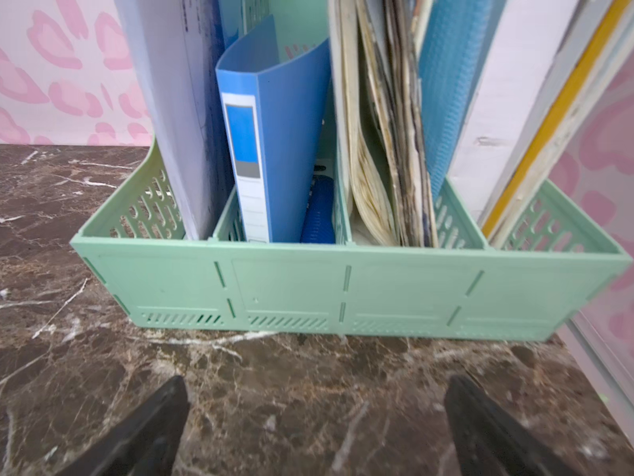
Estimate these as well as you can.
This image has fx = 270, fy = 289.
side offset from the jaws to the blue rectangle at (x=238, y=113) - 4 cm left
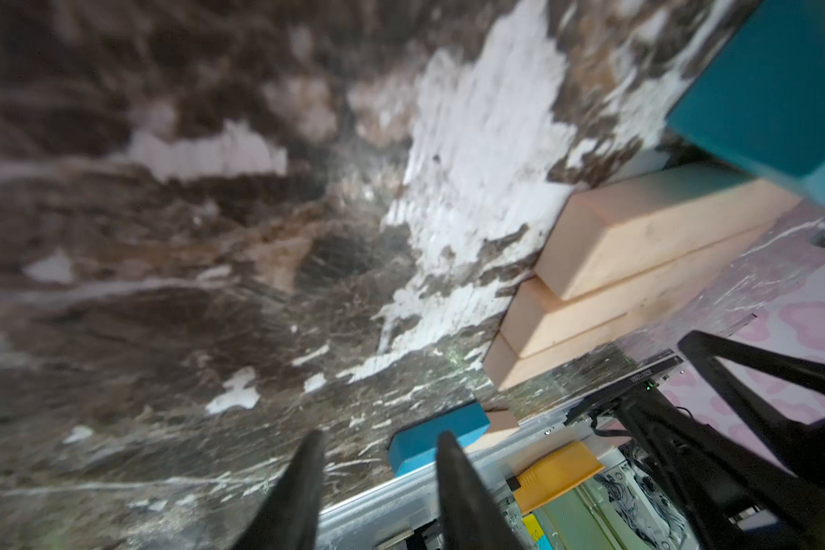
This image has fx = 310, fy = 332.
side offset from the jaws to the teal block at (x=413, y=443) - 2 cm right
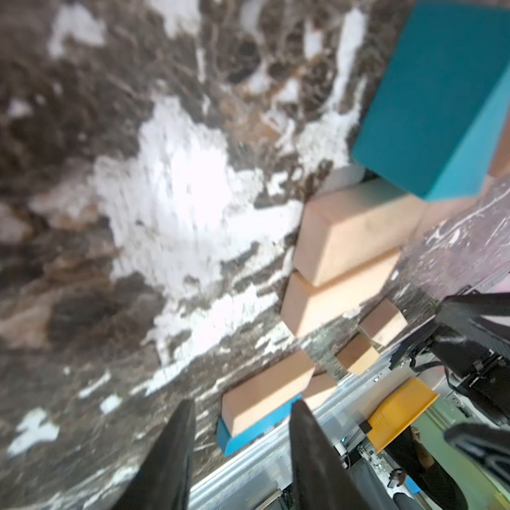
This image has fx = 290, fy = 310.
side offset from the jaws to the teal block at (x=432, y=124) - 5 cm right
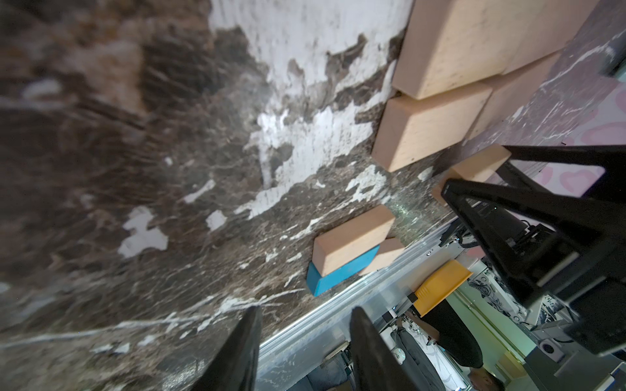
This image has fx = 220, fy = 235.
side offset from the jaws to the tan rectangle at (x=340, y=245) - 2 cm right
